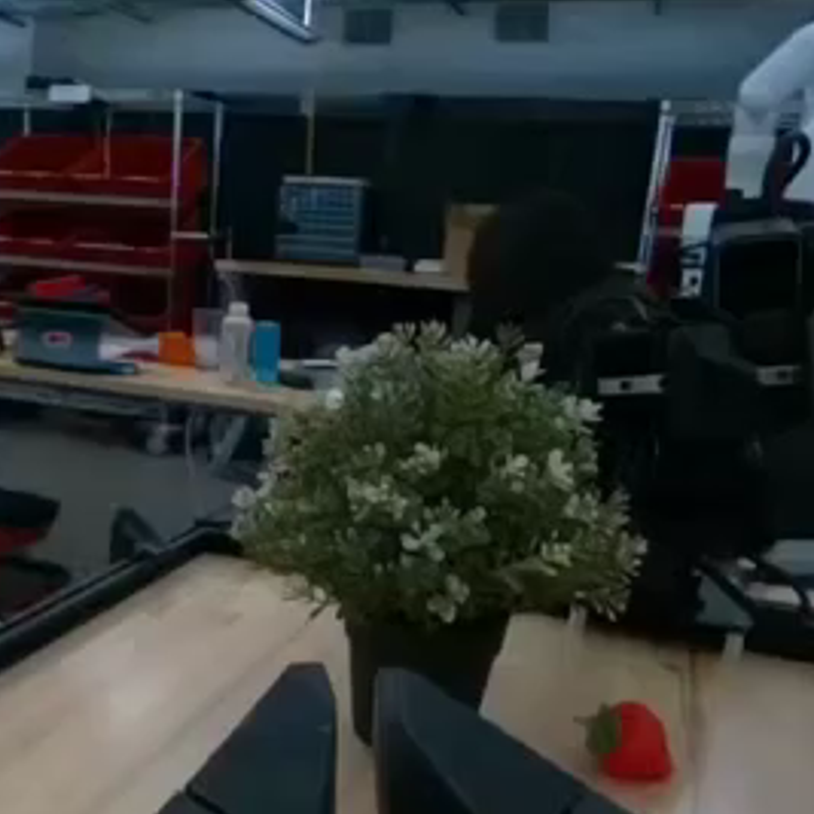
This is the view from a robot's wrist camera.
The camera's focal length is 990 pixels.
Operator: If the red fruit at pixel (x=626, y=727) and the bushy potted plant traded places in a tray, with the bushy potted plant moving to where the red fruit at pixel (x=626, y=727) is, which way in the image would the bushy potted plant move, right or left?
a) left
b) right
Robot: b
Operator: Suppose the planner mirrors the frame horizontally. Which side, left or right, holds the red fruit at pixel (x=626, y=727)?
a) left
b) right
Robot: a
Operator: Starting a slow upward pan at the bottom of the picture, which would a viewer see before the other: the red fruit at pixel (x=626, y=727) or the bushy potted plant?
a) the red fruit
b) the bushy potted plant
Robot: a
